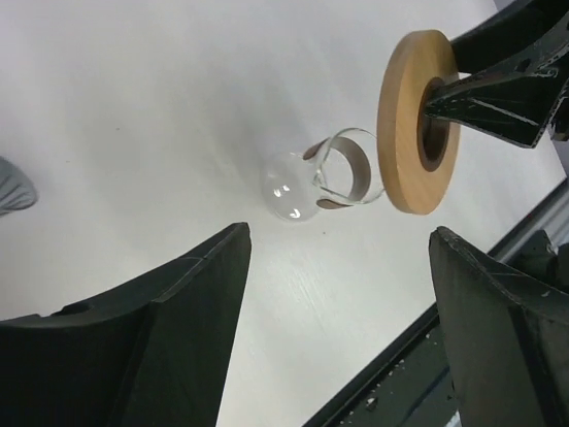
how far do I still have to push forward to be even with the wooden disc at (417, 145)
~10 cm
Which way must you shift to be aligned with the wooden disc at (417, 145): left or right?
right
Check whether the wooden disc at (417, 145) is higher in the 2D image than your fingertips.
yes
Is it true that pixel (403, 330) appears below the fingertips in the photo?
yes
